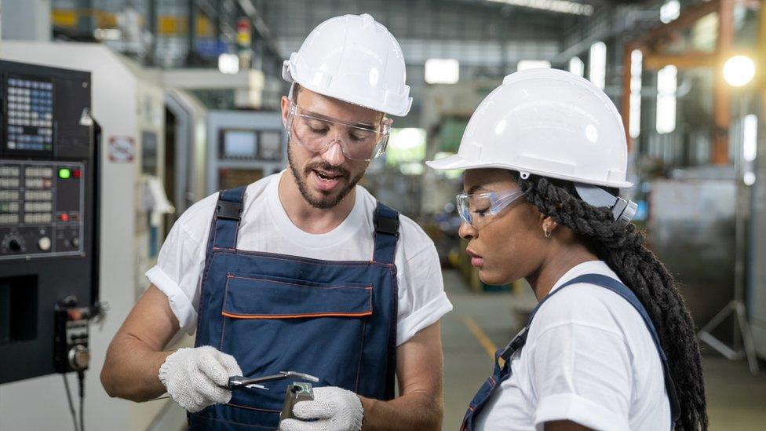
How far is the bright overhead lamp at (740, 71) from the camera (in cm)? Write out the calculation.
Endpoints: (722, 71), (755, 71)
Real size ≈ 28.9 cm
Apparent size = 755 − 722 = 33 px
Focal length ≈ 730 px
Distance = focal length × real size / apparent size = 730 × 28.9 / 33 = 639.3 cm
